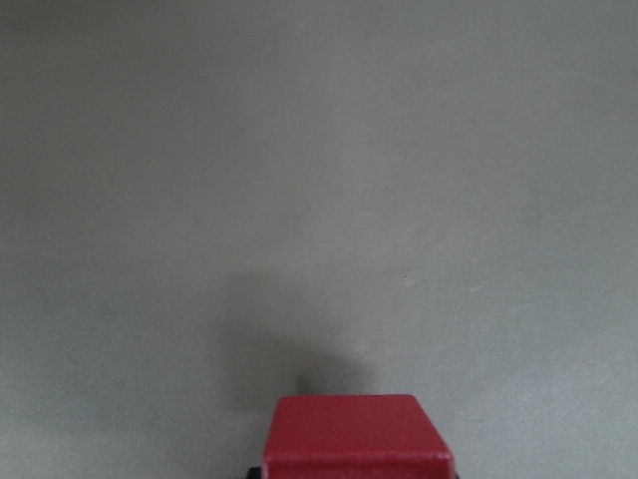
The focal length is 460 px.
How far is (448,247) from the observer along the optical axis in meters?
0.18

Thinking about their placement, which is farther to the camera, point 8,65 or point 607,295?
point 607,295

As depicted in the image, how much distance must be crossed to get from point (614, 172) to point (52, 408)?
0.24 m

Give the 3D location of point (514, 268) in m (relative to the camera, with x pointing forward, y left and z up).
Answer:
(0.189, -0.079, -0.011)

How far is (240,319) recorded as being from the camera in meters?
0.17

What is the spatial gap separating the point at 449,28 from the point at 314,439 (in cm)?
16.0

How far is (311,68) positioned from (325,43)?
11 millimetres

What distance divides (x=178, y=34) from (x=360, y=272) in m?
0.11

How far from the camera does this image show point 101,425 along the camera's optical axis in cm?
16.9

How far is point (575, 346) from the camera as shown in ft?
0.63

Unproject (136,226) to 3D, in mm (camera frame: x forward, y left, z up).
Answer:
(170, 67, 6)

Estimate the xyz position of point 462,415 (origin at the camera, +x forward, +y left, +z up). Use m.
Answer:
(0.186, -0.057, -0.070)

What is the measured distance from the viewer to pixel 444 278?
185 mm

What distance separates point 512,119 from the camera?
0.19 metres

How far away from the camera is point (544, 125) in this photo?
0.19m

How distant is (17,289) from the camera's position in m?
0.17

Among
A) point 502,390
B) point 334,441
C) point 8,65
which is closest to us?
point 334,441

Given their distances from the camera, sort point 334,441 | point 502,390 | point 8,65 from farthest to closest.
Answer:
point 502,390, point 8,65, point 334,441

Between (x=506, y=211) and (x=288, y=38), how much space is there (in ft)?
0.36

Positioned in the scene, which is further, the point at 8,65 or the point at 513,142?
the point at 513,142

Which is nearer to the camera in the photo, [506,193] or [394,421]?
[394,421]

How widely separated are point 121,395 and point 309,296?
0.08 metres

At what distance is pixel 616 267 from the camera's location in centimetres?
19.5
